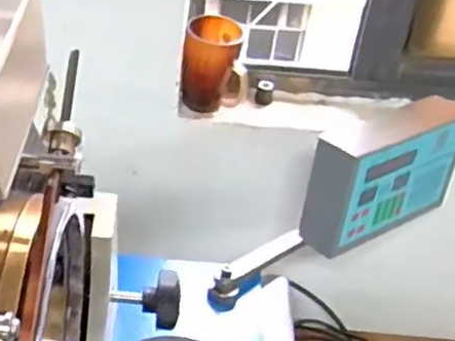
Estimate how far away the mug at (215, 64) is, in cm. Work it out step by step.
Edges: (212, 14), (209, 114)
True size ≈ 13.9 cm
Size in pixels = √((212 − 209)² + (114 − 14)²) = 100 px
Focal length ≈ 690 px
Distance from the camera = focal length × true size / size in pixels = 690 × 13.9 / 100 = 95.9 cm
